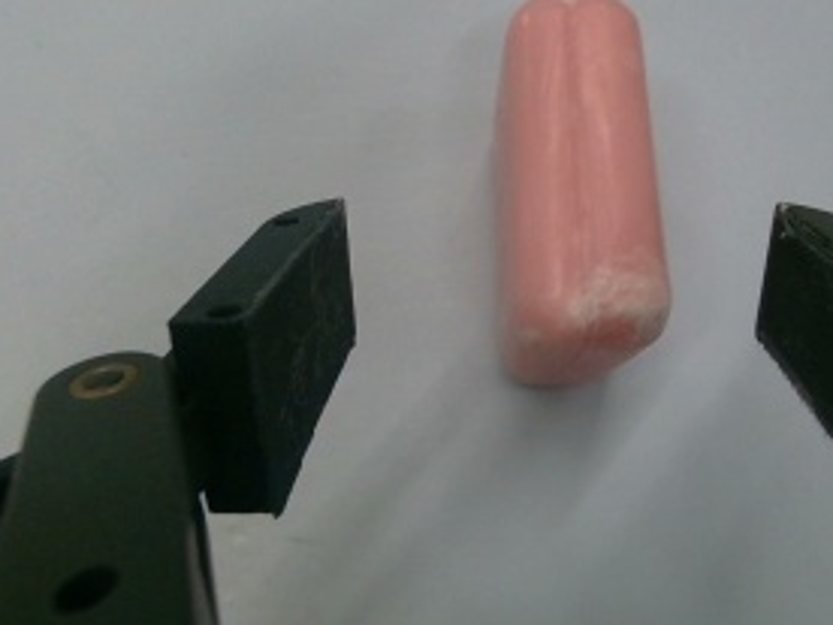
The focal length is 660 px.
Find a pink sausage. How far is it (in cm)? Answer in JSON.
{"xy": [580, 258], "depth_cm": 11.9}
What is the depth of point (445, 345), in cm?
16.6
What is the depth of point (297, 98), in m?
0.19
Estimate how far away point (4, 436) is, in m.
0.15
